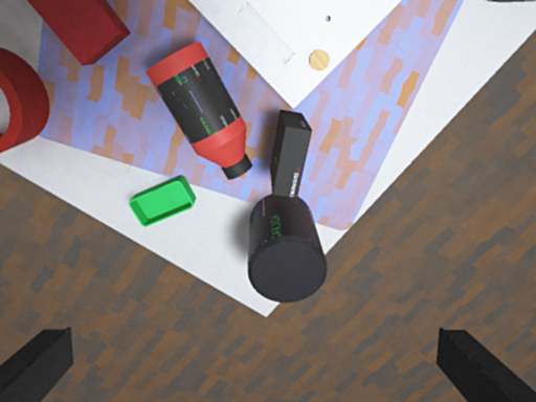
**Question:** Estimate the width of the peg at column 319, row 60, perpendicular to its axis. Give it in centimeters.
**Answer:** 1.9 centimeters.

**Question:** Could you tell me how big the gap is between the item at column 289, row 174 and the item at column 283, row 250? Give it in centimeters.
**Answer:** 2.6 centimeters.

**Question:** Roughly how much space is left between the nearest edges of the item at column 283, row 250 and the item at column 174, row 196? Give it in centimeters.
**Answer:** 6.5 centimeters.

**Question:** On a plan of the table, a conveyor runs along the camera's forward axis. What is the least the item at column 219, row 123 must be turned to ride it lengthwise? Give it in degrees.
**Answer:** 24 deg.

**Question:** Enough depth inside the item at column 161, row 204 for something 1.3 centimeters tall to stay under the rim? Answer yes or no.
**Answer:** Yes.

